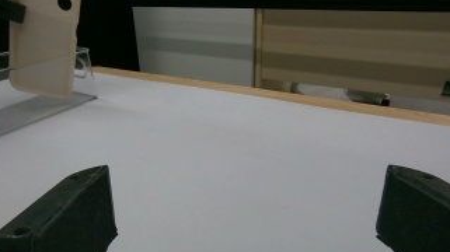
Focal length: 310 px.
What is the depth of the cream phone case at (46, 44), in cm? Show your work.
Real size: about 8.4 cm
Edges: (10, 44), (75, 44)
Apparent size = 75 - 10 = 65 px
Depth = focal length * real size / apparent size = 310 * 8.4 / 65 = 40.1 cm
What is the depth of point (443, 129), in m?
0.343
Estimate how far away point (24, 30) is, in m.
0.397
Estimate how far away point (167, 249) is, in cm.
20.5
